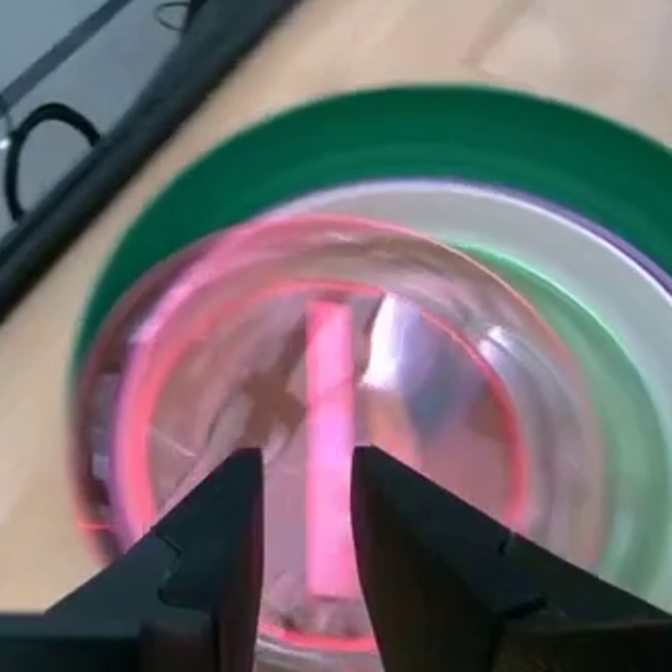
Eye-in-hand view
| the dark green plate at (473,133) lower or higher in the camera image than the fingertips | higher |
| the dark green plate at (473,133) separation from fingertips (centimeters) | 22.0 |
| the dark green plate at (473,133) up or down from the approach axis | up |
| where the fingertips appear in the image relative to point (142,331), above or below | below |
